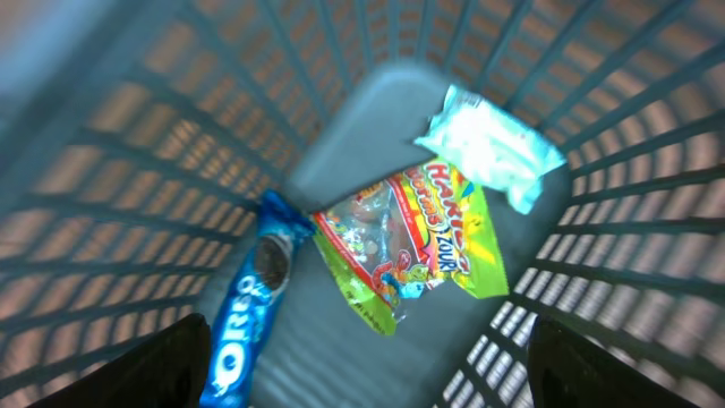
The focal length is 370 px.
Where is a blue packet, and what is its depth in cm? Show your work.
Location: (242, 323)
Opposite edges: (227, 295), (276, 313)
Span in pixels = sqrt((276 - 227)^2 + (313 - 295)^2) = 52 px
Real span ≈ 4.4 cm
Distance = focal length * real span / span in pixels = 370 * 4.4 / 52 = 31.3 cm
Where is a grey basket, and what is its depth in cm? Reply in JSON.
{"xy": [187, 103], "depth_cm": 20.5}
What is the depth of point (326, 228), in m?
0.340
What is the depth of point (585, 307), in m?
0.226
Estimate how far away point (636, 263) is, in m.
0.210
